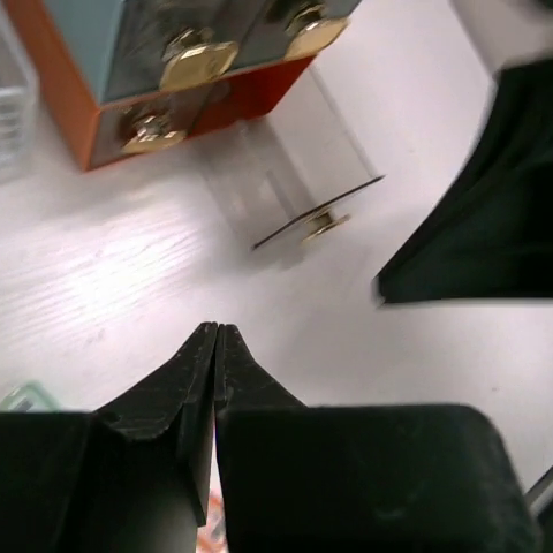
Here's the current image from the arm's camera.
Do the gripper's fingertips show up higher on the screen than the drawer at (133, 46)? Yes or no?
No.
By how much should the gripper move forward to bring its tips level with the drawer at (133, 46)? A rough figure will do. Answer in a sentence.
The approach depth from the fingertips to the drawer at (133, 46) is about 12 cm.
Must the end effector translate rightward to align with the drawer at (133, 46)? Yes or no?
No
